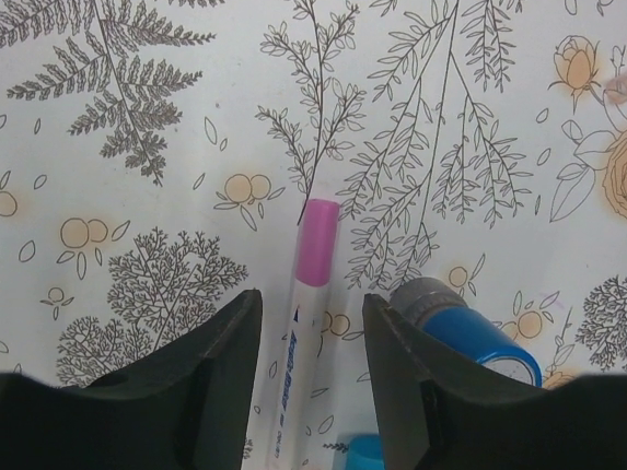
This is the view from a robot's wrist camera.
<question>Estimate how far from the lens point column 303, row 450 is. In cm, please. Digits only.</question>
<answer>18.3</answer>
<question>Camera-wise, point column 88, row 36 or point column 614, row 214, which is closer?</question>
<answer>point column 88, row 36</answer>
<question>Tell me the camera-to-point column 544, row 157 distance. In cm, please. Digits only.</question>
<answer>16.7</answer>
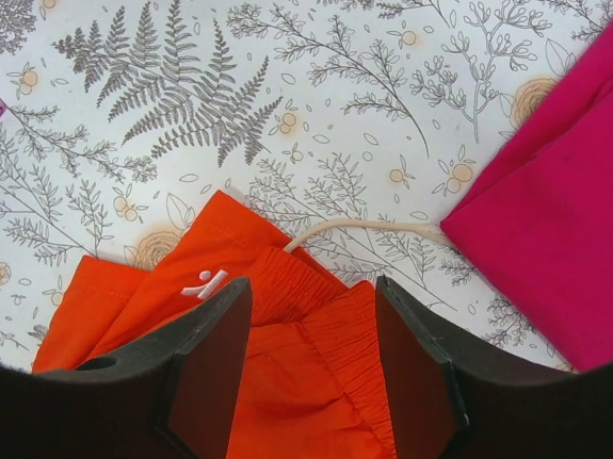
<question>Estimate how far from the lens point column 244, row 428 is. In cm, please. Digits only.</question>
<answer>23.8</answer>
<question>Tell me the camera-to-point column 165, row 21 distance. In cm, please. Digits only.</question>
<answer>28.0</answer>
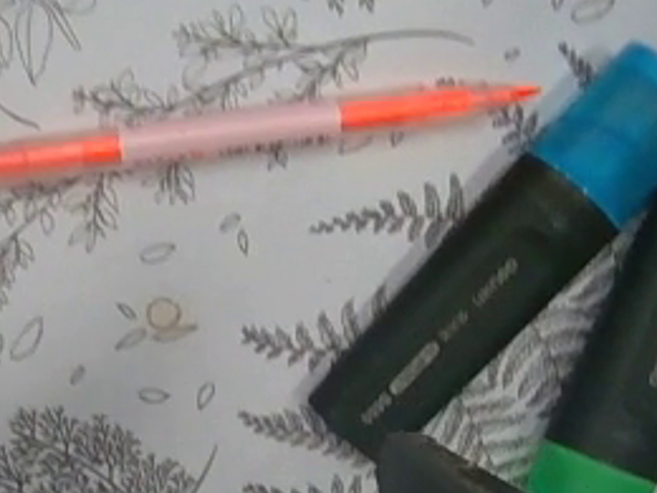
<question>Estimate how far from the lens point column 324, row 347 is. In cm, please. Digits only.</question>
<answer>23.5</answer>
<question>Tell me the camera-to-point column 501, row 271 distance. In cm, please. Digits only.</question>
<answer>22.6</answer>
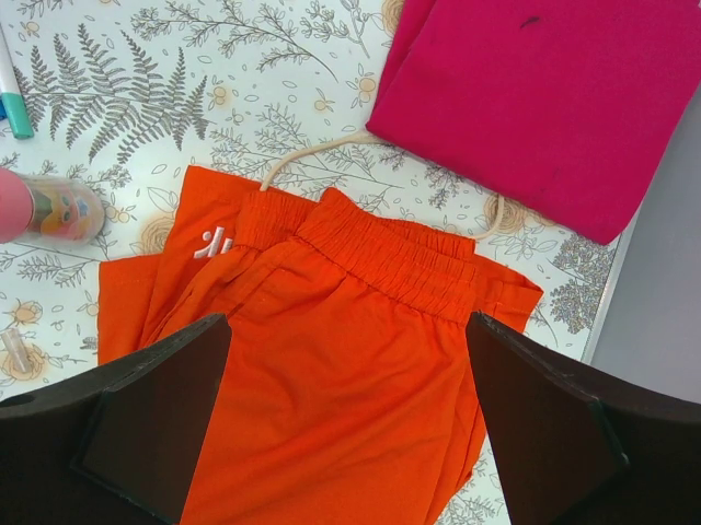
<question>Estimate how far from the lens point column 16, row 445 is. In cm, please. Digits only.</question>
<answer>5.6</answer>
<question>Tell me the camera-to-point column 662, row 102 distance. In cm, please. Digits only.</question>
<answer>36.4</answer>
